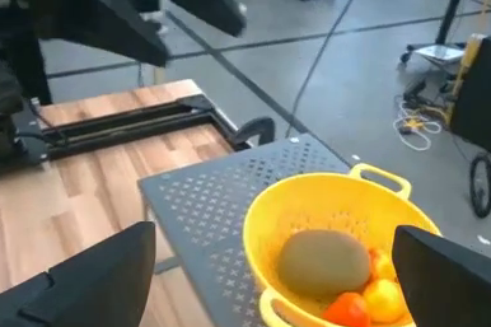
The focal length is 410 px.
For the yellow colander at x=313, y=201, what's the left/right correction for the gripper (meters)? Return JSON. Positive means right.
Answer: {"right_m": 0.051}
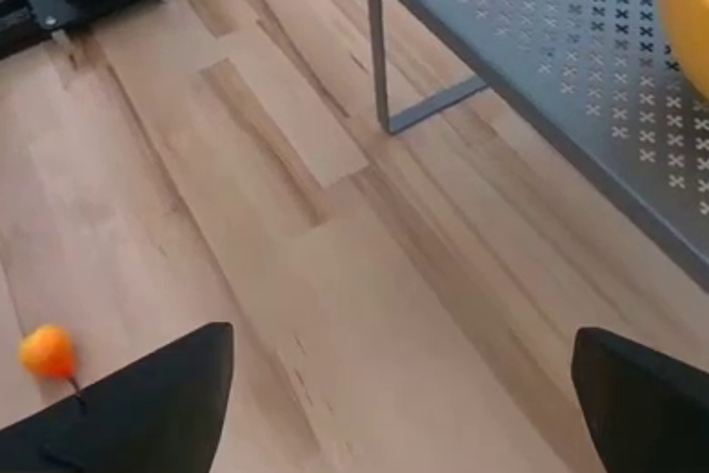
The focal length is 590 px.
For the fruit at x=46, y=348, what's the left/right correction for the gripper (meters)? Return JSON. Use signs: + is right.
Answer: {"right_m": -0.206}
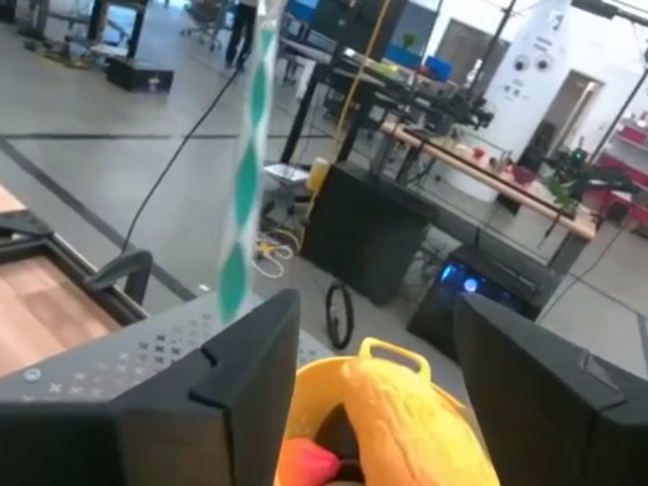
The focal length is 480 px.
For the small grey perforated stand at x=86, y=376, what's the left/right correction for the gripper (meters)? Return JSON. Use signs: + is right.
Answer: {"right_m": -0.173}
